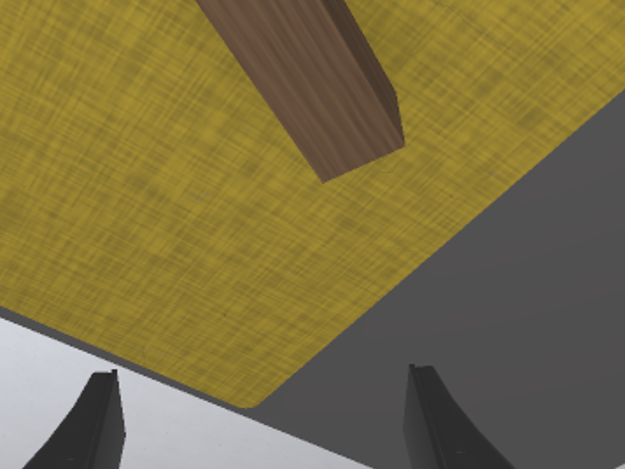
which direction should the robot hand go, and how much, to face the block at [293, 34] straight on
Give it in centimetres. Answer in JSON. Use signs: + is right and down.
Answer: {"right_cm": 1.1, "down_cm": -2.4}
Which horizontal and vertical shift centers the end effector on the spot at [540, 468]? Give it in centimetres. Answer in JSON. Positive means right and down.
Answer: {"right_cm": 17.8, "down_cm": 27.5}
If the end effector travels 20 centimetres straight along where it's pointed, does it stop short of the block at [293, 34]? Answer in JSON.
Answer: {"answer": false}
